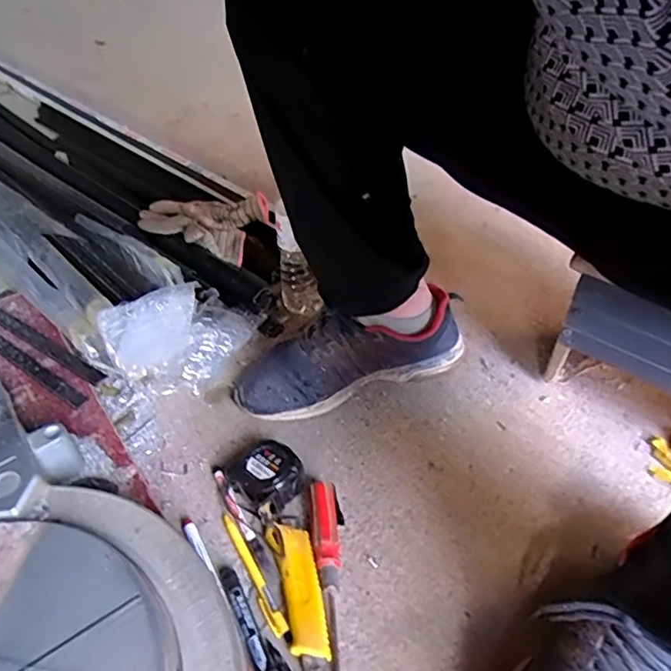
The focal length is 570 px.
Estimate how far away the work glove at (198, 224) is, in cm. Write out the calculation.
Opposite edges: (137, 224), (270, 213)
Real size parallel to the image plane: about 21.2 cm
Size in the image = sqrt((270 - 137)^2 + (224 - 213)^2) = 133 px
Depth = focal length * real size / size in the image = 570 * 21.2 / 133 = 90.9 cm
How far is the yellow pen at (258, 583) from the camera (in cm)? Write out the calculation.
Opposite edges: (222, 514), (287, 643)
Real size parallel to the image plane: about 13.3 cm
Size in the image = sqrt((287 - 222)^2 + (643 - 514)^2) = 144 px
Depth = focal length * real size / size in the image = 570 * 13.3 / 144 = 52.6 cm
